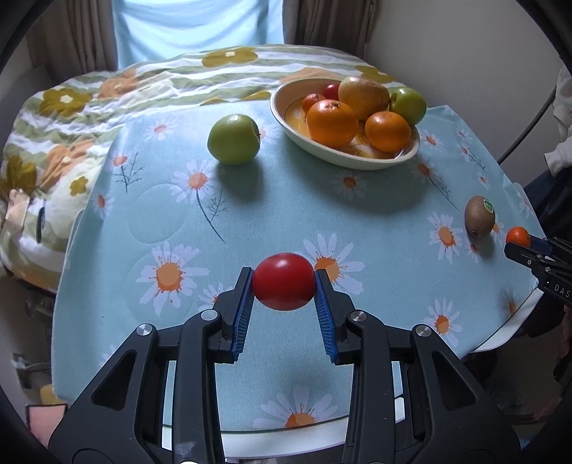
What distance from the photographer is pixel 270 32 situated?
1.104 m

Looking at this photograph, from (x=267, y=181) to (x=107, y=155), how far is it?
0.217 m

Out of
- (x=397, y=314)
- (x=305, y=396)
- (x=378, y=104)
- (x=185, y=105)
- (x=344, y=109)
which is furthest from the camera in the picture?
(x=185, y=105)

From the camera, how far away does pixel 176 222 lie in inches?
7.48

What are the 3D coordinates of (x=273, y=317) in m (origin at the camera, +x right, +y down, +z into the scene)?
(-0.008, 0.075, 0.155)

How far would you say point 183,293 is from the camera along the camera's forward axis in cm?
15.8

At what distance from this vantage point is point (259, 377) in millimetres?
129

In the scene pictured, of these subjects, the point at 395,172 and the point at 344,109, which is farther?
the point at 395,172

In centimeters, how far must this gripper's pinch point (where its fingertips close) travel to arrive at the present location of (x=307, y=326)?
5.6

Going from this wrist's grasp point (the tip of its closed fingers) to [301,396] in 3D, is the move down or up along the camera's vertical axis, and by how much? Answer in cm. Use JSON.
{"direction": "down", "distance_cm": 9.6}

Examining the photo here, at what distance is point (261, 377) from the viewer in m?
0.129

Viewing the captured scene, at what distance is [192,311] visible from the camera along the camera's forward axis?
15.1cm

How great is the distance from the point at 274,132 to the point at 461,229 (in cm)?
27.0

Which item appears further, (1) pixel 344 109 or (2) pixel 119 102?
(2) pixel 119 102

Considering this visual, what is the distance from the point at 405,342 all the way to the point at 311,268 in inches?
2.39

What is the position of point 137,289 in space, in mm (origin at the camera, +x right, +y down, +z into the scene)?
(-128, 62, 153)

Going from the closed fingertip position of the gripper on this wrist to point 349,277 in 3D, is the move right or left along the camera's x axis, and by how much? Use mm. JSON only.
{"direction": "right", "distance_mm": 54}

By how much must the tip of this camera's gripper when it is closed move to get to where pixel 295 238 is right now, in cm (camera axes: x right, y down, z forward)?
(1.0, -1.7, 6.1)

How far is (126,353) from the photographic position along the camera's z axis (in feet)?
0.165

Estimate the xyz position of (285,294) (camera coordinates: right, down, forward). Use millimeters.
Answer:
(1, 37, 103)

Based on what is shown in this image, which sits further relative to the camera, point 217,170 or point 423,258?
point 217,170

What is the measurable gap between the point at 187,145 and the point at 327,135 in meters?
0.168

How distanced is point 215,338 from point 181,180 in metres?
0.189

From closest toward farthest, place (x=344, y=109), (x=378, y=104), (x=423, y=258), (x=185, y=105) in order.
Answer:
(x=423, y=258), (x=344, y=109), (x=378, y=104), (x=185, y=105)

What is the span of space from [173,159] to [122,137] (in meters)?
0.122

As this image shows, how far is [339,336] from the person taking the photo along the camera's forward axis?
7.2 cm

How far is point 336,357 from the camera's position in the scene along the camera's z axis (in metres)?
0.066
